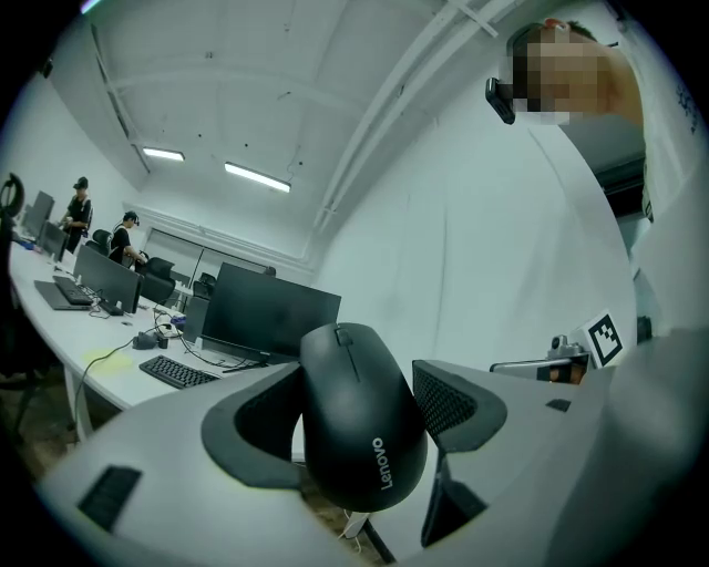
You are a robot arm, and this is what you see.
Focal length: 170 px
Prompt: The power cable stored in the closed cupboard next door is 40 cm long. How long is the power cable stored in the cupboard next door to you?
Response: The power cable in the cupboard is 40 cm long.

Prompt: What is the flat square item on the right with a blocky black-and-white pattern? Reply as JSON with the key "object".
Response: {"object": "fiducial marker"}

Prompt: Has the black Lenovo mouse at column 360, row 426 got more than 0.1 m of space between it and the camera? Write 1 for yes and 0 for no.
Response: 0

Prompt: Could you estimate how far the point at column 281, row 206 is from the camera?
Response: Approximately 3.41 m.

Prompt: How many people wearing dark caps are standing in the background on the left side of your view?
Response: There are two people in dark caps in the background on the left.

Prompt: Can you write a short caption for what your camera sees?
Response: A gripper holds a black Lenovo mouse in a white-walled office with desks and monitors.

